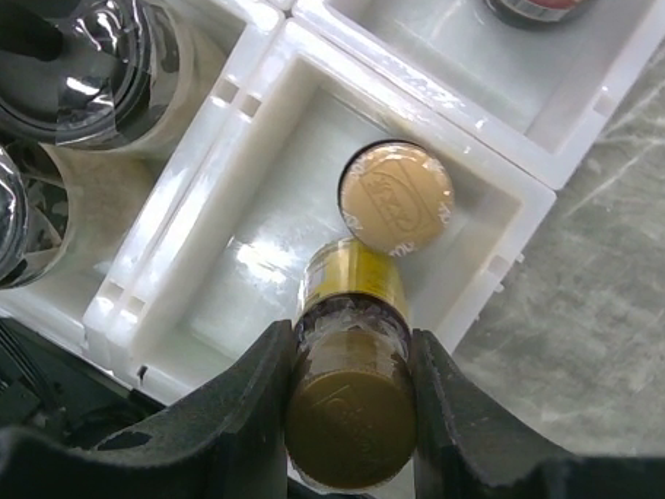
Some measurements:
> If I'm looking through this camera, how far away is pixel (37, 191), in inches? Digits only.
7.8
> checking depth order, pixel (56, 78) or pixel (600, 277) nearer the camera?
pixel (56, 78)
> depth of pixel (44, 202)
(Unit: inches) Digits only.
8.0
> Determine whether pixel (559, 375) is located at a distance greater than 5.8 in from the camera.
Yes.
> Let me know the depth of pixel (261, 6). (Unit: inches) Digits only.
8.3
